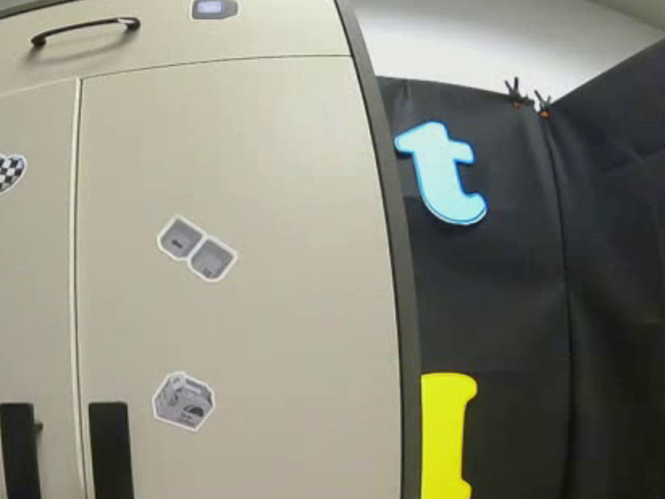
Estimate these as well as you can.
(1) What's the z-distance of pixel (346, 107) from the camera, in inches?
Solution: 17.8 inches
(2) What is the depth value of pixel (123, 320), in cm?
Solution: 36.4 centimetres
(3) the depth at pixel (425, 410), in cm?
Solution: 98.4 centimetres
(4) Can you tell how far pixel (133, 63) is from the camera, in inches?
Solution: 18.0 inches
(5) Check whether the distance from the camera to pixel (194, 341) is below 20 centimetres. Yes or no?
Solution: no
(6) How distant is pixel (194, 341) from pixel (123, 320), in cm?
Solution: 5.9 centimetres
